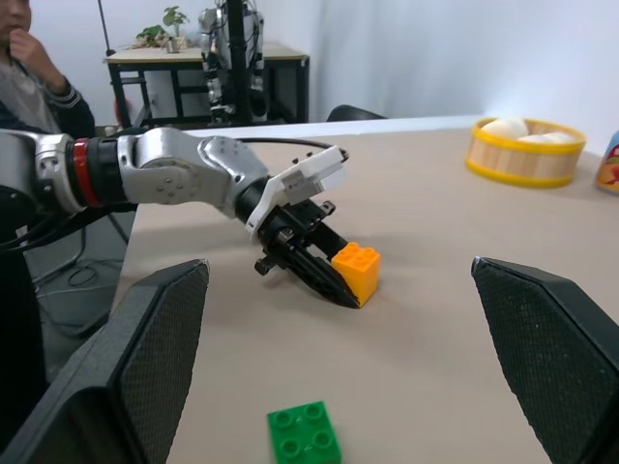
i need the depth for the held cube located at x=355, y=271 That's 30 cm.
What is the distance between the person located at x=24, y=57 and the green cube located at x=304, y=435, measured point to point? My estimate is 128 cm.
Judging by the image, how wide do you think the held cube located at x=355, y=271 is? roughly 4 cm
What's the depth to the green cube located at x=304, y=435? The green cube located at x=304, y=435 sits about 19 cm away.
